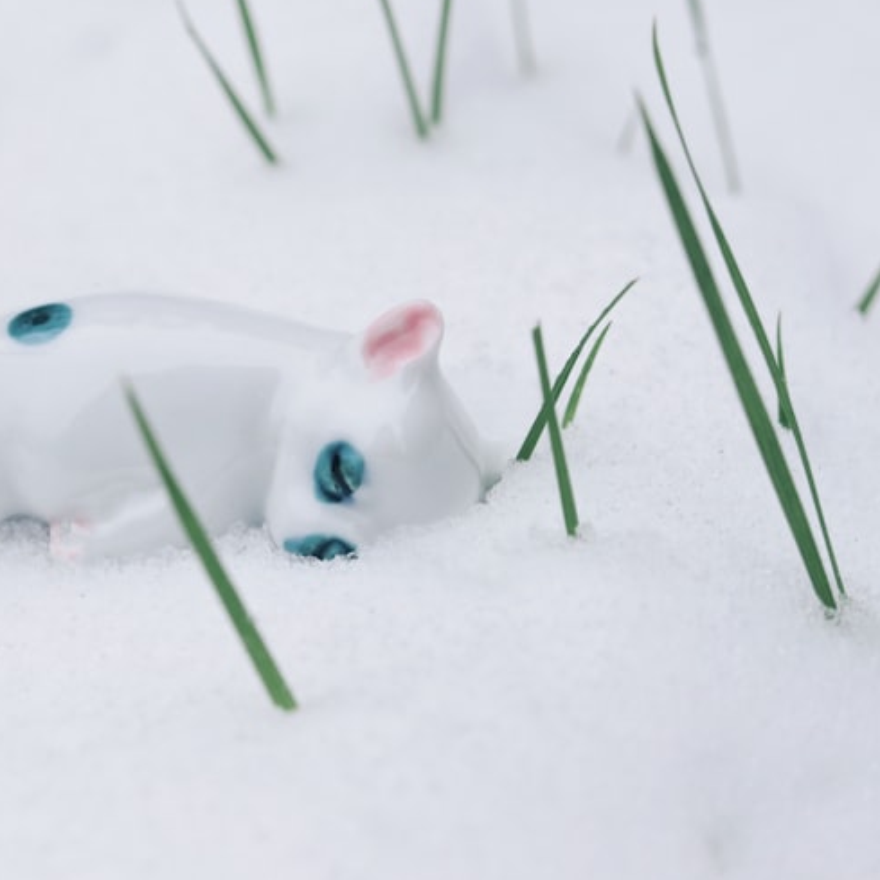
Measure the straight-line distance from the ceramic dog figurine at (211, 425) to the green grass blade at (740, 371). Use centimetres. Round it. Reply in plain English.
About 7 cm, straight-line.
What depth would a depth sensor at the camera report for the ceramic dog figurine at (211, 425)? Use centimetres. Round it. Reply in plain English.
About 33 cm.
